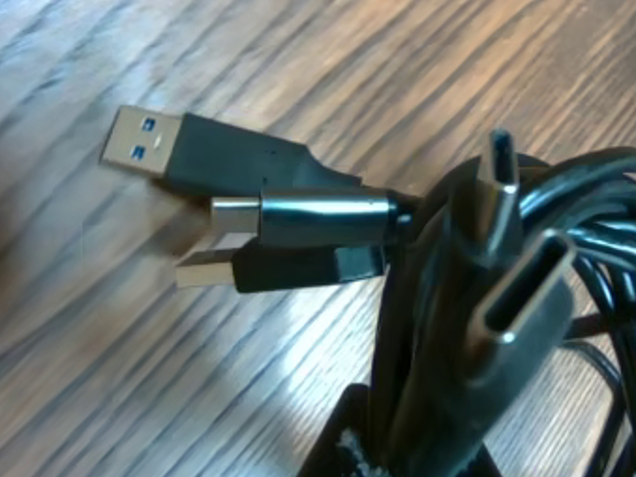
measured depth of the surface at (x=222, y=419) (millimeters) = 147
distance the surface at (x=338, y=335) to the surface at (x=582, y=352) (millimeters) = 97
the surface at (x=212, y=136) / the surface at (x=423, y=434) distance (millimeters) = 82
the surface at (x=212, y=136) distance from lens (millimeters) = 130
